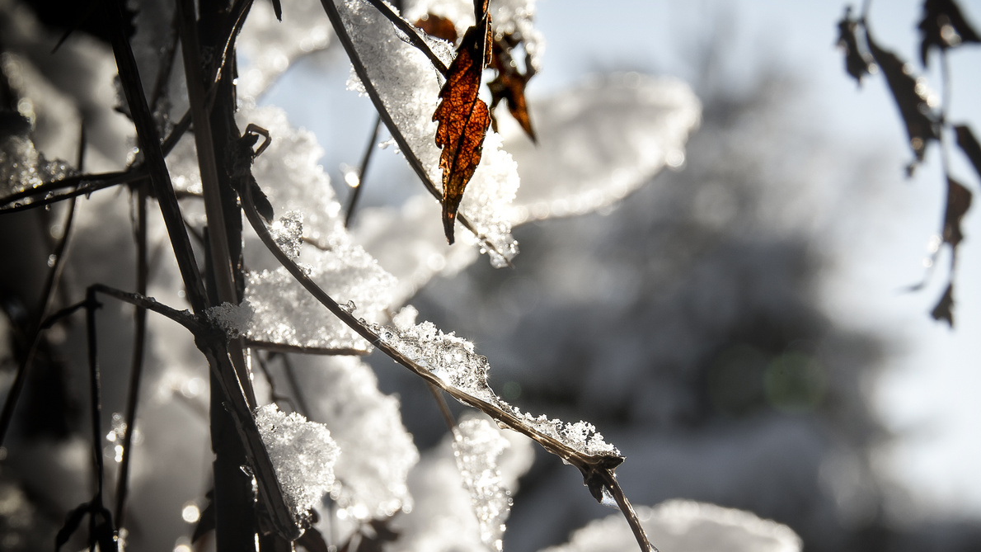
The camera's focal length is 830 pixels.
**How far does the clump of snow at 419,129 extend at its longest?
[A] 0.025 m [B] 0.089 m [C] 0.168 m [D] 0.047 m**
[B]

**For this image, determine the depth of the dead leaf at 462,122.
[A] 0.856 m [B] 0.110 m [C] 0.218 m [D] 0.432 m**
[C]

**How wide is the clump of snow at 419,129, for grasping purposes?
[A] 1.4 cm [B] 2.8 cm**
[B]

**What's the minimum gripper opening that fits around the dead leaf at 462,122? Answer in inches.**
0.6 in

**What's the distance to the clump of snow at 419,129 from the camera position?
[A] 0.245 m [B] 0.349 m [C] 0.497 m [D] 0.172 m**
[A]

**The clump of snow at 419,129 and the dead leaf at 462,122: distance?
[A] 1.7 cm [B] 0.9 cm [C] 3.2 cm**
[C]

